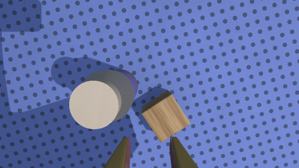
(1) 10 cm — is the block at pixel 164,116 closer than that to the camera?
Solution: no
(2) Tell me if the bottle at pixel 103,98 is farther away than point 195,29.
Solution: no
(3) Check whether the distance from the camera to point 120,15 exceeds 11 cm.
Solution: yes
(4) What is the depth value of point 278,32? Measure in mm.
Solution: 223 mm
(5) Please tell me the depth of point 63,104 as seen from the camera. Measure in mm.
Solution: 227 mm
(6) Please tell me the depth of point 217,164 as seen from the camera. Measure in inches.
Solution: 9.3 in
